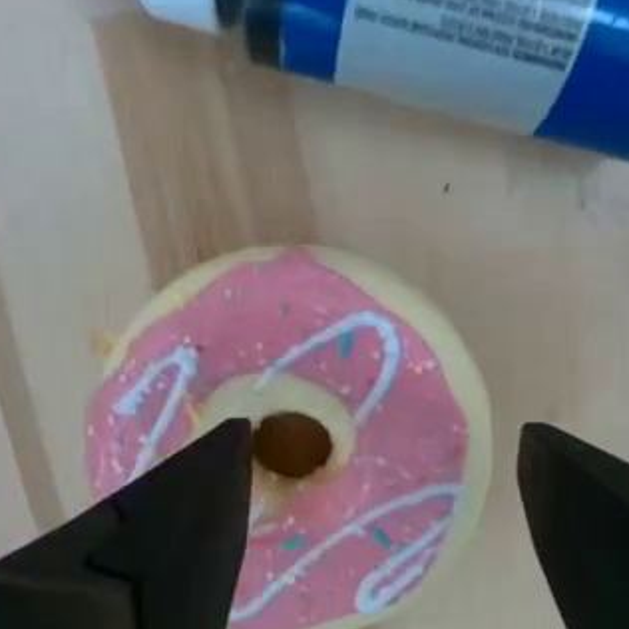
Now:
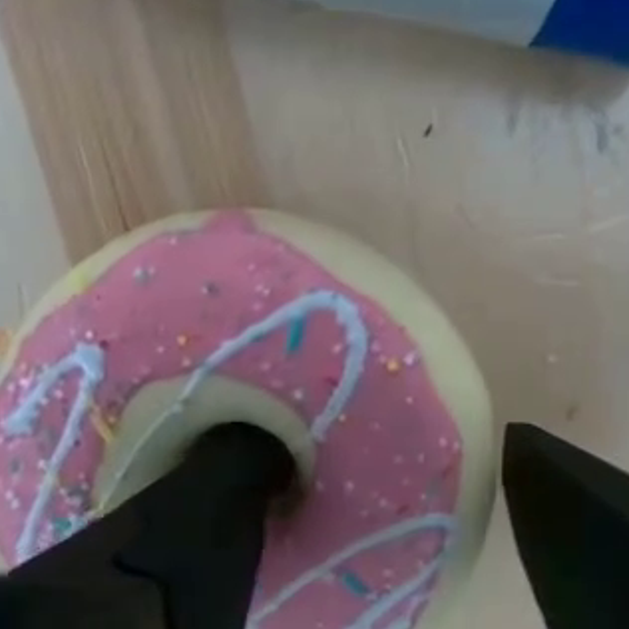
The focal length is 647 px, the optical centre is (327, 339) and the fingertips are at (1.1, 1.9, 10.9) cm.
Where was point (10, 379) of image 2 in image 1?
[121, 372]
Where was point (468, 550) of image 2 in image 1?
[472, 513]
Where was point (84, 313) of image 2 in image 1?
[184, 323]
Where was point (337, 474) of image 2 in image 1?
[371, 452]
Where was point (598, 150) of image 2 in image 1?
[578, 210]
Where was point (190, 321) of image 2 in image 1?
[266, 332]
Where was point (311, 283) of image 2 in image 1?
[359, 305]
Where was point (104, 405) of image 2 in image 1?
[195, 394]
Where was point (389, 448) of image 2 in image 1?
[413, 432]
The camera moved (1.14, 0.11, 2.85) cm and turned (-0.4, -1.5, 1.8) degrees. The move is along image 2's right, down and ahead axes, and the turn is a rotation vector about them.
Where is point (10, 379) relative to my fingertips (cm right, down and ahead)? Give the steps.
Same point in image 1: (121, 372)
Lens distortion: small
With the camera's turn undone = (121, 372) rotated by (0.4, 1.5, -1.8) degrees = (141, 373)
Disparity in x = 141 − 10 = 131 px
Pixels from centre = 141 − 327 = -186 px
Depth = (focal length × move right − pixels from centre × move ahead) ÷ disparity = (647 × 1.14 − (-186) × 2.85) ÷ 131 = (737.58 − (-530.1)) ÷ 131 = 1267.68 ÷ 131 = 9.7 cm
Right of the camera = (x − centre x) × depth ÷ focal length = (10 − 327) × 9.7 ÷ 647 = -4.8 cm
Down from the camera = (y − centre y) × depth ÷ focal length = (379 − 339) × 9.7 ÷ 647 = 0.6 cm
From the fingertips = (right, down, depth) − fingertips = (-4.8, 0.6, 9.7) − (1.1, 1.9, 10.9) = (-5.9, -1.3, -1.2) cm
Between the fingers? no
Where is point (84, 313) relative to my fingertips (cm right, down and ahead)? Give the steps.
Same point in image 1: (184, 323)
Lens distortion: small
With the camera's turn undone = (184, 323) rotated by (0.4, 1.5, -1.8) degrees = (201, 323)
Disparity in x = 201 − 84 = 117 px
Pixels from centre = 201 − 327 = -126 px
Depth = (focal length × move right − pixels from centre × move ahead) ÷ disparity = (647 × 1.14 − (-126) × 2.85) ÷ 117 = (737.58 − (-359.1)) ÷ 117 = 1096.68 ÷ 117 = 9.4 cm
Right of the camera = (x − centre x) × depth ÷ focal length = (84 − 327) × 9.4 ÷ 647 = -3.5 cm
Down from the camera = (y − centre y) × depth ÷ focal length = (313 − 339) × 9.4 ÷ 647 = -0.4 cm
From the fingertips = (right, down, depth) − fingertips = (-3.5, -0.4, 9.4) − (1.1, 1.9, 10.9) = (-4.6, -2.3, -1.5) cm
Between the fingers? no
